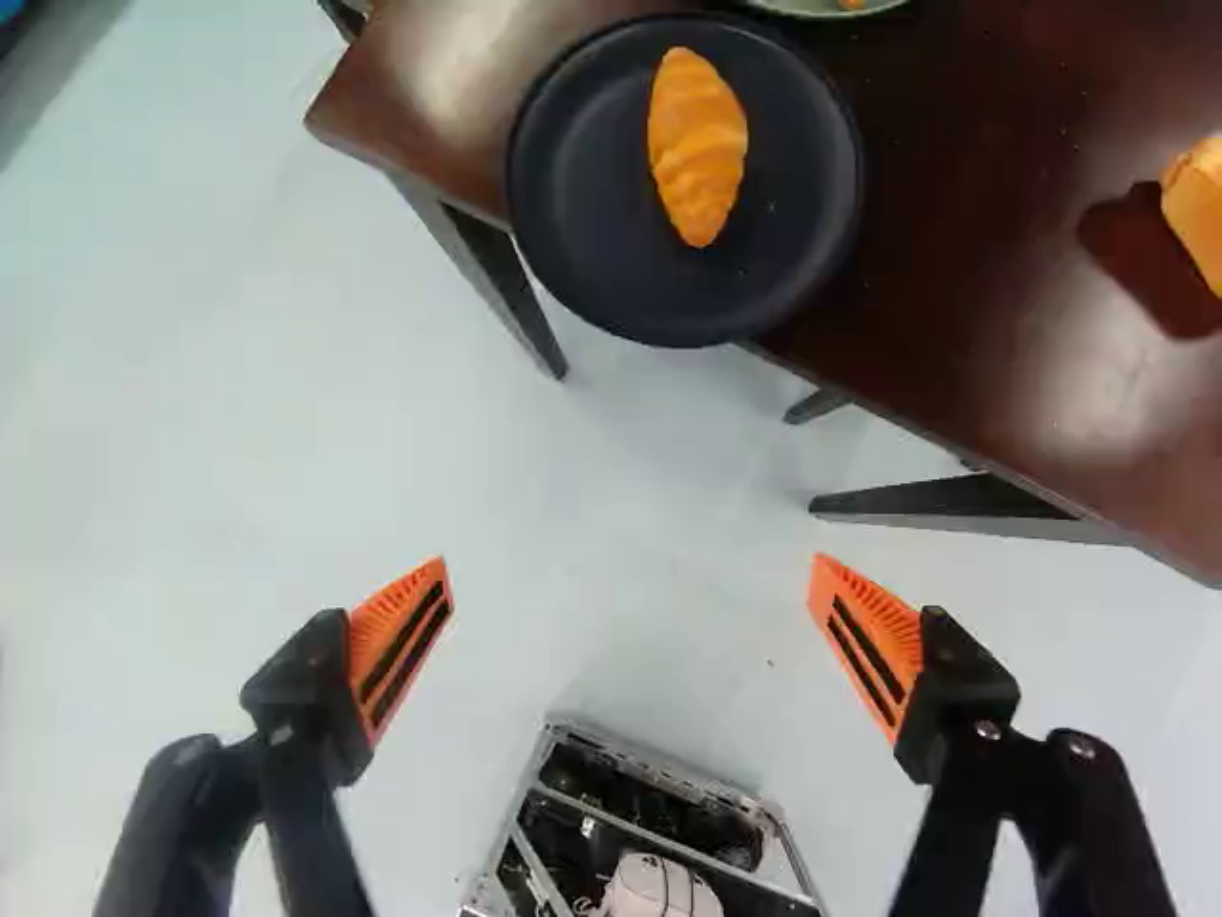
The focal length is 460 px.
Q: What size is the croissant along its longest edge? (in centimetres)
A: Based on the photo, the length of the croissant is estimated at 13.3 centimeters.
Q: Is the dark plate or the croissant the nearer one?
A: Of the two, the dark plate and the croissant, the one nearest the camera is the croissant.
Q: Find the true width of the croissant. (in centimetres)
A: The estimated width of the croissant is 6.6 centimeters.
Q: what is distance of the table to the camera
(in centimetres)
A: The camera sees the table at a depth of 33.1 centimeters.
